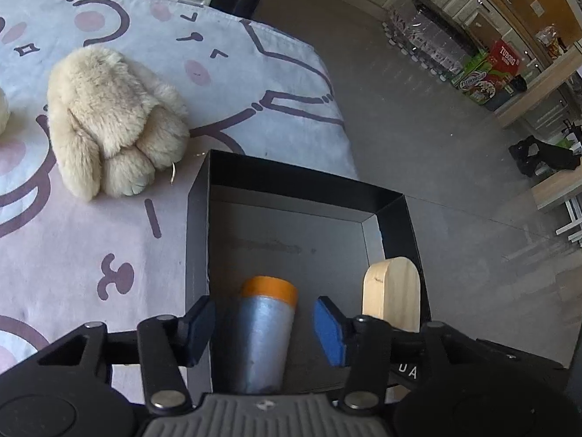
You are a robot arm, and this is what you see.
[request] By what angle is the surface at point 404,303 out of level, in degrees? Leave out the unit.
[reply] 10
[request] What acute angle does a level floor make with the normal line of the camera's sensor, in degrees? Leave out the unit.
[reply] 51
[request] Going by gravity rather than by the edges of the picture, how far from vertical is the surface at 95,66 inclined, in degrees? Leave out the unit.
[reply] 83
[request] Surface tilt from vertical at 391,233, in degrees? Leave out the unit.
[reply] 0
